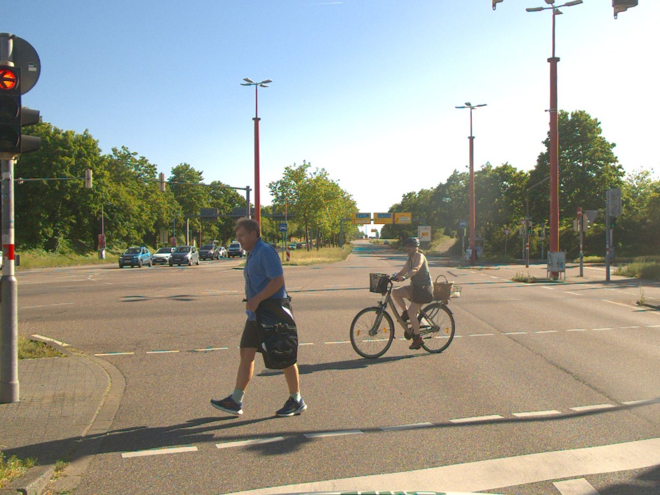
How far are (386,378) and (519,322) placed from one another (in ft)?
21.9

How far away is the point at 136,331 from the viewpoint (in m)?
12.4

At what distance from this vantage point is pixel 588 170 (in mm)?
63199

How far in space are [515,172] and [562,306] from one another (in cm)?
5882

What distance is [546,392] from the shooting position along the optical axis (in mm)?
7139

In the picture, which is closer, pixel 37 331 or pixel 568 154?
pixel 37 331

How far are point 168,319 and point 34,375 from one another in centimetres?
584

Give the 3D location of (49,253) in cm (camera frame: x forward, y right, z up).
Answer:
(6755, -2787, -54)

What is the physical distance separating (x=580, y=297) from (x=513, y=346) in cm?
1021

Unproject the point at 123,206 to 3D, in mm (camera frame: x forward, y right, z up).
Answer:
(77713, -23659, 4498)

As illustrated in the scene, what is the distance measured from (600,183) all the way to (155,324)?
57865 millimetres

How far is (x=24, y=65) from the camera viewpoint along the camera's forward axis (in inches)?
271

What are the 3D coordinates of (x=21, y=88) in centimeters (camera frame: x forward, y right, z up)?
(663, -301, 148)

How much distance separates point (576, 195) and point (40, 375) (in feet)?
220

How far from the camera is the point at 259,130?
48.2 metres

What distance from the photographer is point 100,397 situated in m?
7.09

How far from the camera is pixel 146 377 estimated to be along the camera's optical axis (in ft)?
26.7

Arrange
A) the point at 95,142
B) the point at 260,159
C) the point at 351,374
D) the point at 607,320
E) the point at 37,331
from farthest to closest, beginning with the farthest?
the point at 95,142
the point at 260,159
the point at 607,320
the point at 37,331
the point at 351,374

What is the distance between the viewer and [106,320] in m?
14.0

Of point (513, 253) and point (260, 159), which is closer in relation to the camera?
point (260, 159)

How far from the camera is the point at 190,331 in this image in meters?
12.1

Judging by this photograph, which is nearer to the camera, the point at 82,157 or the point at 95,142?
the point at 82,157

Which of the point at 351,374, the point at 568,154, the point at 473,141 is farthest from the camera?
the point at 568,154
